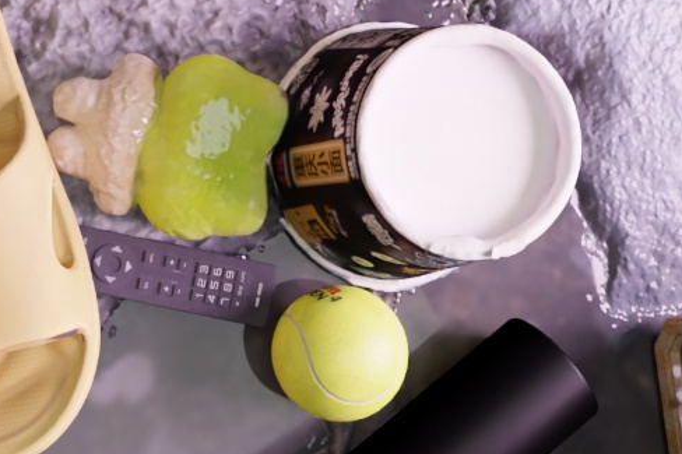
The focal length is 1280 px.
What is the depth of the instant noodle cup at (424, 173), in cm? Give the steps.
Endpoints: (269, 159), (581, 159)
Actual span ≈ 14.8 cm
Span in pixels = 581 - 269 = 312 px
Depth = focal length · actual span / span in pixels = 1280 · 14.8 / 312 = 60.7 cm
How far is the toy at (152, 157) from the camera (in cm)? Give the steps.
Endpoints: (47, 138), (279, 138)
Actual span ≈ 11.3 cm
Span in pixels = 279 - 47 = 232 px
Depth = focal length · actual span / span in pixels = 1280 · 11.3 / 232 = 62.3 cm
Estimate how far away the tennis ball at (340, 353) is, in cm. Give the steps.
Endpoints: (270, 353), (409, 353)
Actual span ≈ 6.8 cm
Span in pixels = 409 - 270 = 139 px
Depth = focal length · actual span / span in pixels = 1280 · 6.8 / 139 = 62.6 cm
